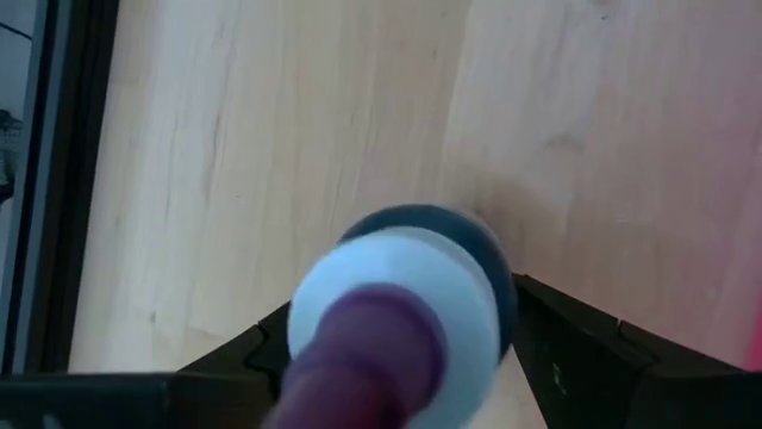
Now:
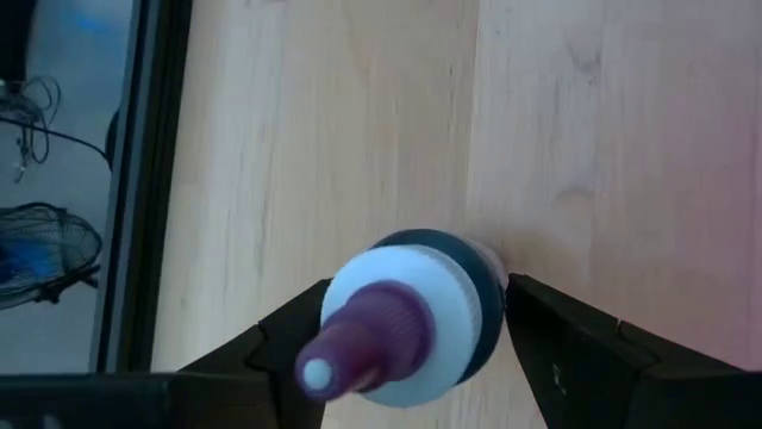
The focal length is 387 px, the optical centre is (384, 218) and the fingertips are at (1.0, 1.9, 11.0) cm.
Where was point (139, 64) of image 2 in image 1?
out of view
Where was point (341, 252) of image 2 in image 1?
[300, 188]
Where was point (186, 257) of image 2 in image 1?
[123, 172]
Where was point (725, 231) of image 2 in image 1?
[713, 201]
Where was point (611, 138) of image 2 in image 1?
[612, 84]
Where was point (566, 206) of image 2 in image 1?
[551, 157]
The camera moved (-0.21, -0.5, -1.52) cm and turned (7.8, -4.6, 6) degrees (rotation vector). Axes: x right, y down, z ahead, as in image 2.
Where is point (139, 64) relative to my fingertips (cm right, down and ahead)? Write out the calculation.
Same point in image 1: out of view, so can't triangulate
Estimated depth ≈ 20.1 cm
Right of the camera ≈ -12.9 cm
Down from the camera ≈ -8.1 cm
Offset = (right, down, depth) − fingertips = (-12.9, -8.1, 20.1) − (1.0, 1.9, 11.0) = (-13.9, -10.0, 9.1) cm
Between the fingers? no
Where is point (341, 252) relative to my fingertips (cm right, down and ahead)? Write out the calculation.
Same point in image 1: (300, 188)
Lens distortion: small
Corrected for the turn = (300, 188) rotated by (-7.8, 4.6, -6) degrees = (332, 248)
Disparity in x = 332 − 341 = -9 px, too small to triangulate
Estimated depth ≈ 16.7 cm
Right of the camera = (x − centre x) × depth ÷ focal length = (341 − 384) × 16.7 ÷ 387 = -1.9 cm
Down from the camera = (y − centre y) × depth ÷ focal length = (252 − 218) × 16.7 ÷ 387 = 1.5 cm
Offset = (right, down, depth) − fingertips = (-1.9, 1.5, 16.7) − (1.0, 1.9, 11.0) = (-2.9, -0.4, 5.7) cm
Between the fingers? no
